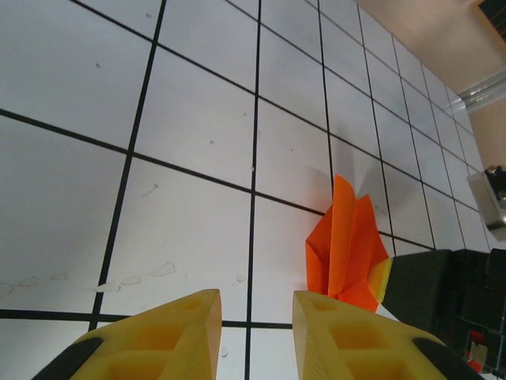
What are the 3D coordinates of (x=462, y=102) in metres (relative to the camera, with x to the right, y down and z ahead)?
(0.484, -0.205, 0.711)

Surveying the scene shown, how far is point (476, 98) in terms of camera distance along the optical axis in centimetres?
74.1

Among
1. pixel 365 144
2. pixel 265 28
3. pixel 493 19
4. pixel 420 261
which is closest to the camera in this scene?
pixel 420 261

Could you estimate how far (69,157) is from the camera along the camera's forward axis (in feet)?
0.593

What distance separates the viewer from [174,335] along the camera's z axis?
0.234 feet

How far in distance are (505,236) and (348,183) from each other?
5.31 inches

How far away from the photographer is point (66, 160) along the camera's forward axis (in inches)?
7.06

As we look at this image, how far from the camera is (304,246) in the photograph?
0.271 m

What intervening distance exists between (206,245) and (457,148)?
1.901ft

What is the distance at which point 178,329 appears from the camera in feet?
0.231

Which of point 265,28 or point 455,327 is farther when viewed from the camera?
point 265,28

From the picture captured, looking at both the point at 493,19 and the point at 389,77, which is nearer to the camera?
the point at 389,77

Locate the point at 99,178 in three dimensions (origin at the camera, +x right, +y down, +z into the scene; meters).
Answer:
(-0.091, -0.008, 0.187)

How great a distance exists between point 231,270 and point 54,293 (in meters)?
0.108

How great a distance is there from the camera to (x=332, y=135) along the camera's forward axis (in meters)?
0.351

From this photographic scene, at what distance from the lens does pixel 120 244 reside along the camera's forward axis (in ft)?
0.601

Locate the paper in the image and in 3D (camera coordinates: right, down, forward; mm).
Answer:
(347, 249), at (87, 53, 284)

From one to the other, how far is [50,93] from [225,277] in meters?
0.159
